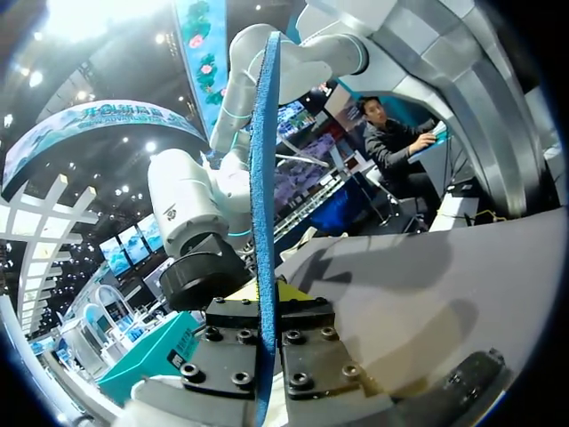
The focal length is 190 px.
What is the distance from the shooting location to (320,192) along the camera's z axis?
8.353 ft

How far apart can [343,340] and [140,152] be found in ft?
18.231

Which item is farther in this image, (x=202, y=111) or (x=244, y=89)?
(x=202, y=111)

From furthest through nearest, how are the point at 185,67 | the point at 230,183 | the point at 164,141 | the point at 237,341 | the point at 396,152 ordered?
1. the point at 164,141
2. the point at 185,67
3. the point at 396,152
4. the point at 230,183
5. the point at 237,341

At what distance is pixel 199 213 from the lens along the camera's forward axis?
207 millimetres

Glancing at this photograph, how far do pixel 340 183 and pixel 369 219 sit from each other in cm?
70.0

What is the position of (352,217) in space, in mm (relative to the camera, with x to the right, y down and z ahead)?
(1057, 66, 2541)

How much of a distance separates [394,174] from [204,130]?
527.6 cm

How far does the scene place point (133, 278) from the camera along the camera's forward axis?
4364 mm

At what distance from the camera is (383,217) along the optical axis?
225.9 centimetres

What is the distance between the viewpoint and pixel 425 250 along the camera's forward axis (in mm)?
249

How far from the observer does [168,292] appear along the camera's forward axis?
0.128 meters

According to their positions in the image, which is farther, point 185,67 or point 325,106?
point 325,106

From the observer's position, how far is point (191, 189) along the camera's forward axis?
22.8 cm

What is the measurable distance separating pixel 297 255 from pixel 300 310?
0.785 meters

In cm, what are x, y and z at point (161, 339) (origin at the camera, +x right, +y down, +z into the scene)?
(-29.5, 31.9, 32.5)

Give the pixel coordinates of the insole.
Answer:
(263,178)

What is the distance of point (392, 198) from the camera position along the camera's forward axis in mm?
1373
